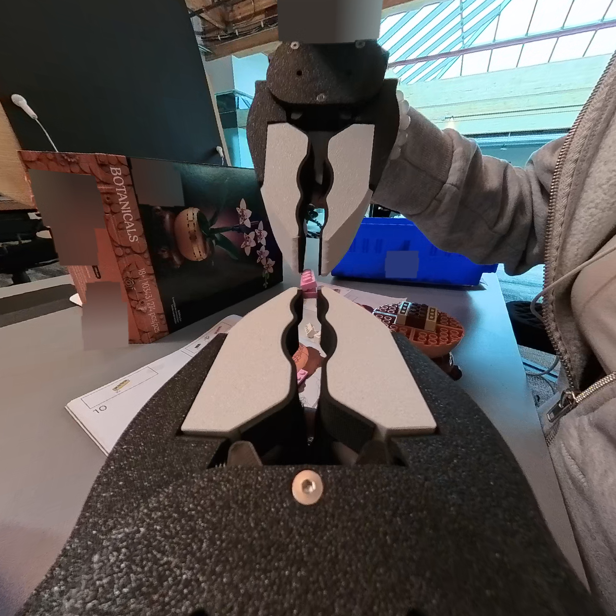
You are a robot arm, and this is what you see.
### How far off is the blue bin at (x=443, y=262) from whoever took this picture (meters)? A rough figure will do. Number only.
0.5

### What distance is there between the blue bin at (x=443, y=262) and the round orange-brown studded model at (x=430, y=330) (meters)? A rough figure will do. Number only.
0.3

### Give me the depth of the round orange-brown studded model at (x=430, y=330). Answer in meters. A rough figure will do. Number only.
0.2

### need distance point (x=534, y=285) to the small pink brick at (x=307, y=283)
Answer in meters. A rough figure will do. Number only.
3.2

